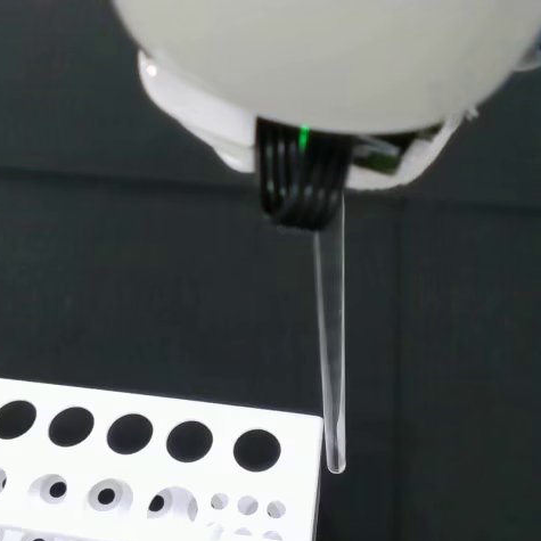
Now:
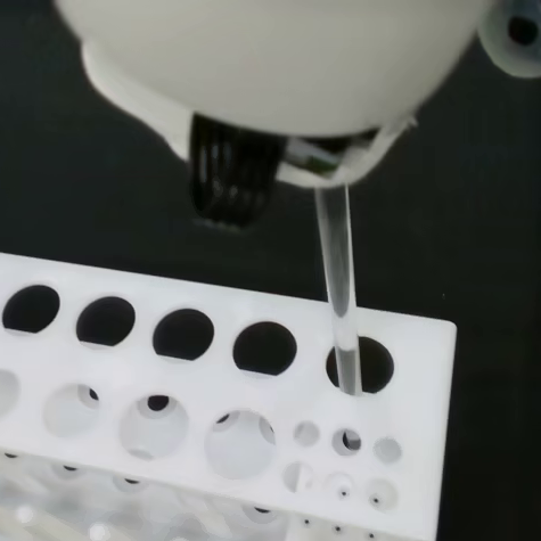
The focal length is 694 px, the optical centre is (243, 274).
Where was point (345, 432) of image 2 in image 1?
[247, 499]
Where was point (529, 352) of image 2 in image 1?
[391, 443]
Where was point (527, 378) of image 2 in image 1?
[390, 463]
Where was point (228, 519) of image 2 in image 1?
out of view
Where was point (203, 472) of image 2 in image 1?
[145, 532]
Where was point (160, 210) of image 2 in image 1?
[107, 339]
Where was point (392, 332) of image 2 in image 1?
[276, 424]
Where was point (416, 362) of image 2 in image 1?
[295, 446]
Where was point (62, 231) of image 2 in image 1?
[26, 359]
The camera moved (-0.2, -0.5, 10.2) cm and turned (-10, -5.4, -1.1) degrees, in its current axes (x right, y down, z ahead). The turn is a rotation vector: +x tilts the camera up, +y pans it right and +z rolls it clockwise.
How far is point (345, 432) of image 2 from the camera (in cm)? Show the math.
Same point in image 1: (247, 499)
Lens distortion: small
Without the rotation = (247, 499) rotated by (10, 5.4, 1.1) degrees = (308, 372)
Shift in y = 372 − 432 = -60 px
Pixels from centre = 372 − 274 = 98 px
Depth = (focal length × move down − pixels from centre × move ahead) ÷ shift = (694 × (-0.5) − 98 × 10.2) ÷ (-60) = (-347 − 999.6) ÷ (-60) = -1346.6 ÷ (-60) = 22.4 cm
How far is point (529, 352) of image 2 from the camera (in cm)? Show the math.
Same point in image 1: (391, 443)
Lens distortion: small
Without the rotation = (391, 443) rotated by (10, 5.4, 1.1) degrees = (454, 325)
Shift in x = 454 − 529 = -75 px
Pixels from centre = 454 − 243 = 211 px
Depth = (focal length × move right − pixels from centre × move ahead) ÷ shift = (694 × (-0.2) − 211 × 10.2) ÷ (-75) = (-138.8 − 2152.2) ÷ (-75) = -2291 ÷ (-75) = 30.5 cm
